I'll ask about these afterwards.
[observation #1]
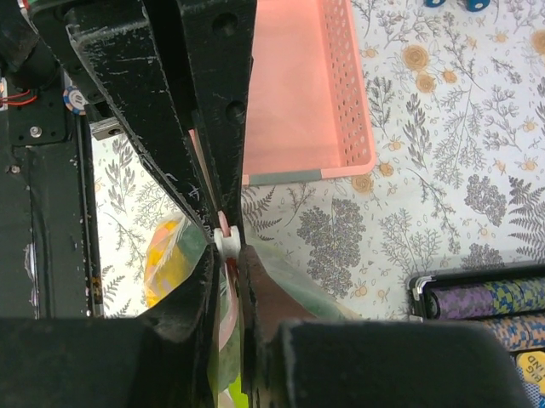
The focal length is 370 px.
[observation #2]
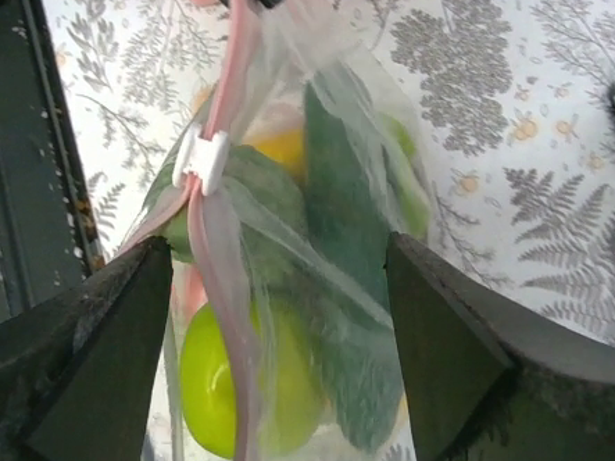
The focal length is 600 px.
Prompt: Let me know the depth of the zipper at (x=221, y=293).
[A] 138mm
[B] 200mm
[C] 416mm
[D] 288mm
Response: [A]

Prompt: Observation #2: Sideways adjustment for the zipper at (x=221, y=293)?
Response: 13mm to the left

